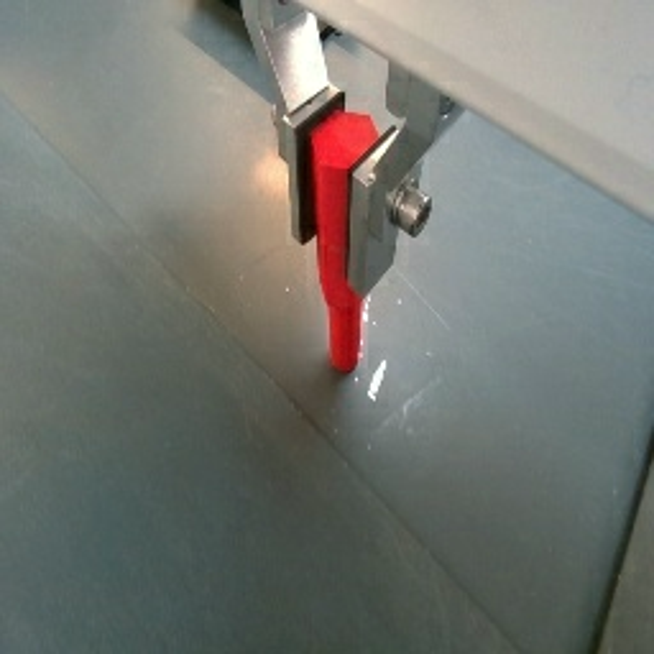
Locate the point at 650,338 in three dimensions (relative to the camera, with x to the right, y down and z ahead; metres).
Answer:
(0.179, 0.005, 0.213)

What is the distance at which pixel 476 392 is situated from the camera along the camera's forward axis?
20.0 cm

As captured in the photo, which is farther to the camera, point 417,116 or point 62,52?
point 62,52

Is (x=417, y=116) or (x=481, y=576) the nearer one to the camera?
(x=417, y=116)

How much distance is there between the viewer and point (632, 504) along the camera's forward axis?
0.594 feet

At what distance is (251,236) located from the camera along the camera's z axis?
23.5 cm

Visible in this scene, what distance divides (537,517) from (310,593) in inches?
4.61

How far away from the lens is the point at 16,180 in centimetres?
19.7

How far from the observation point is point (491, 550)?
173 mm

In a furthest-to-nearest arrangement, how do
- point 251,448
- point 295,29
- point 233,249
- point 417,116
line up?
point 233,249 > point 251,448 > point 295,29 > point 417,116

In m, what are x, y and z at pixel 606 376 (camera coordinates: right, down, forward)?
(0.149, 0.020, 0.205)

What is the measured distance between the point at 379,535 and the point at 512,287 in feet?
0.442

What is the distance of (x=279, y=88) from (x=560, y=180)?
21.4 centimetres

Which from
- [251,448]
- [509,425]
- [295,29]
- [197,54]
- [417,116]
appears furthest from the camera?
[197,54]

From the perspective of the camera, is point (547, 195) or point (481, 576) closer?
point (481, 576)

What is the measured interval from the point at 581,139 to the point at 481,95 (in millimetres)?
17

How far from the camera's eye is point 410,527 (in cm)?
17.6

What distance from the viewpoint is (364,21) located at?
0.079 meters

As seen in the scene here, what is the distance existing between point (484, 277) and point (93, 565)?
0.209 m

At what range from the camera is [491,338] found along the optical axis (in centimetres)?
21.2

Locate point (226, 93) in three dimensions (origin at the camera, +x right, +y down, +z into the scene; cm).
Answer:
(-6.6, -12.4, 28.2)

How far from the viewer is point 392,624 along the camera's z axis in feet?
0.418

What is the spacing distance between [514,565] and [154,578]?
14.8 cm
